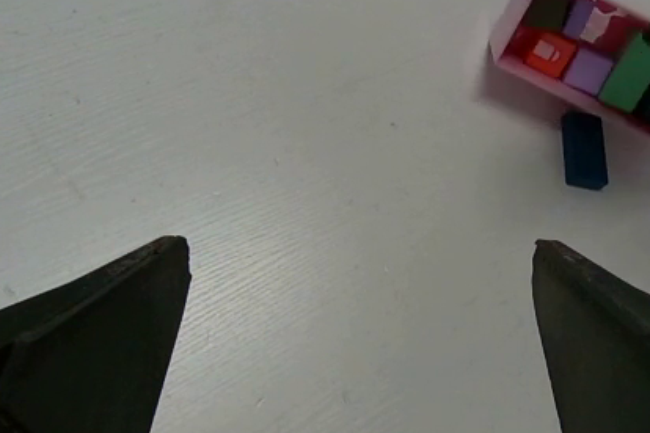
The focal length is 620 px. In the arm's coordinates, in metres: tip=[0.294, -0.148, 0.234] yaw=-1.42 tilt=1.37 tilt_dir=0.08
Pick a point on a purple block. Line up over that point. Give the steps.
Purple block: at (587, 71)
Going straight down, the gripper lands at: (239, 389)
Gap right in the picture ≈ 0.218 m
Gap up in the picture ≈ 0.226 m
Picture right, in the arm's axes = (cos(yaw), sin(yaw)) = (cos(-1.42), sin(-1.42)) = (0.150, -0.989)
Picture up, in the arm's axes = (-sin(yaw), cos(yaw)) = (0.989, 0.150)
Move = gap right × picture right + gap up × picture up = 0.218 × (0.150, -0.989) + 0.226 × (0.989, 0.150) = (0.256, -0.182) m
Target = tip + move = (0.294, -0.148) + (0.256, -0.182) = (0.550, -0.330) m
Length of the move = √(0.256² + (-0.182)²) = 0.314 m
Lined up before the move (within 0.02 m)? 0.314 ≥ 0.02, so no
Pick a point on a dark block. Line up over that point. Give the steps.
Dark block: at (550, 8)
Going straight down, the gripper lands at: (239, 389)
Gap right in the picture ≈ 0.181 m
Gap up in the picture ≈ 0.261 m
Picture right, in the arm's axes = (cos(yaw), sin(yaw)) = (cos(-1.42), sin(-1.42)) = (0.150, -0.989)
Picture up, in the arm's axes = (-sin(yaw), cos(yaw)) = (0.989, 0.150)
Move = gap right × picture right + gap up × picture up = 0.181 × (0.150, -0.989) + 0.261 × (0.989, 0.150) = (0.285, -0.140) m
Target = tip + move = (0.294, -0.148) + (0.285, -0.140) = (0.579, -0.288) m
Length of the move = √(0.285² + (-0.140)²) = 0.318 m
Lined up before the move (within 0.02 m)? 0.318 ≥ 0.02, so no
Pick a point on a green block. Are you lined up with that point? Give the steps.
Green block: at (639, 63)
Going straight down, the gripper lands at: (239, 389)
Gap right in the picture ≈ 0.245 m
Gap up in the picture ≈ 0.224 m
Picture right, in the arm's axes = (cos(yaw), sin(yaw)) = (cos(-1.42), sin(-1.42)) = (0.150, -0.989)
Picture up, in the arm's axes = (-sin(yaw), cos(yaw)) = (0.989, 0.150)
Move = gap right × picture right + gap up × picture up = 0.245 × (0.150, -0.989) + 0.224 × (0.989, 0.150) = (0.258, -0.209) m
Target = tip + move = (0.294, -0.148) + (0.258, -0.209) = (0.552, -0.357) m
Length of the move = √(0.258² + (-0.209)²) = 0.332 m
Lined up (within 0.02 m)? 0.332 ≥ 0.02, so no
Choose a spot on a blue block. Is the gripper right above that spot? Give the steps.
Blue block: at (584, 154)
Going straight down, the gripper lands at: (239, 389)
Gap right in the picture ≈ 0.236 m
Gap up in the picture ≈ 0.182 m
Picture right, in the arm's axes = (cos(yaw), sin(yaw)) = (cos(-1.42), sin(-1.42)) = (0.150, -0.989)
Picture up, in the arm's axes = (-sin(yaw), cos(yaw)) = (0.989, 0.150)
Move = gap right × picture right + gap up × picture up = 0.236 × (0.150, -0.989) + 0.182 × (0.989, 0.150) = (0.215, -0.206) m
Target = tip + move = (0.294, -0.148) + (0.215, -0.206) = (0.509, -0.354) m
Length of the move = √(0.215² + (-0.206)²) = 0.298 m
Lined up (within 0.02 m)? 0.298 ≥ 0.02, so no
